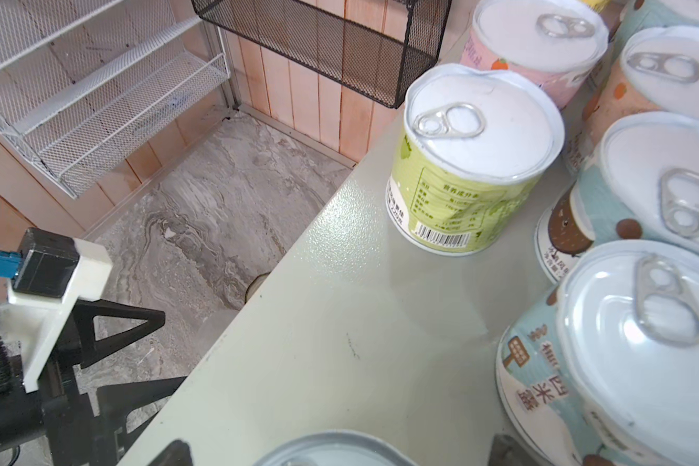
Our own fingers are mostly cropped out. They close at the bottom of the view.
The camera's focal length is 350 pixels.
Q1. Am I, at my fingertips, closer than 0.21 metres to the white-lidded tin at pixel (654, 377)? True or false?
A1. True

